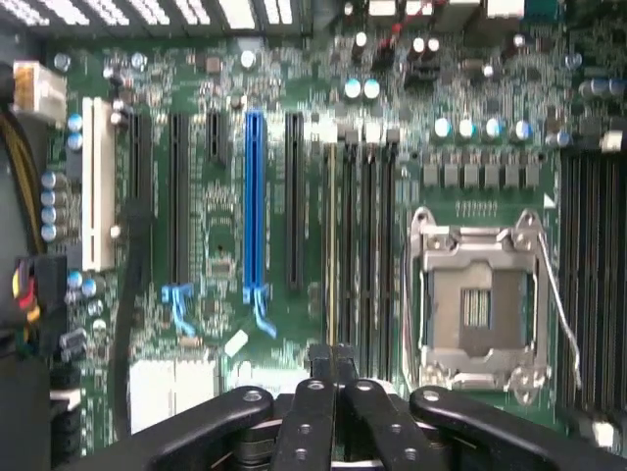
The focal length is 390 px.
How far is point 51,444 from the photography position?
201 mm

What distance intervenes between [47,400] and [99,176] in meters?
0.112

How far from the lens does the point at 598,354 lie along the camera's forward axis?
0.655ft

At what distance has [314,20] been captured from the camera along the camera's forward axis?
7.89 inches

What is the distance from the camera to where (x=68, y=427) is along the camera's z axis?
20.3 centimetres

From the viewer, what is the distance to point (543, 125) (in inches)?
7.92

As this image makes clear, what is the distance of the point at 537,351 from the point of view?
0.200 m

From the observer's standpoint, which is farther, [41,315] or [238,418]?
[41,315]

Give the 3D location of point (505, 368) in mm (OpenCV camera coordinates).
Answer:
(100, 66, 198)

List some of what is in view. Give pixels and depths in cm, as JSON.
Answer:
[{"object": "open CPU socket", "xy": [475, 299], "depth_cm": 20.1}]

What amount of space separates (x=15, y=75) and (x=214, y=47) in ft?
0.310

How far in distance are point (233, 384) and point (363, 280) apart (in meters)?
0.090

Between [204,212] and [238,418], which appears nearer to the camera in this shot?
[238,418]

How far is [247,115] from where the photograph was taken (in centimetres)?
19.6

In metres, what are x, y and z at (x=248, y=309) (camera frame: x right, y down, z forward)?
(-0.034, 0.037, 0.207)

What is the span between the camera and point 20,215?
7.82 inches

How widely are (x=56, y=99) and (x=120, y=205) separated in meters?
0.062
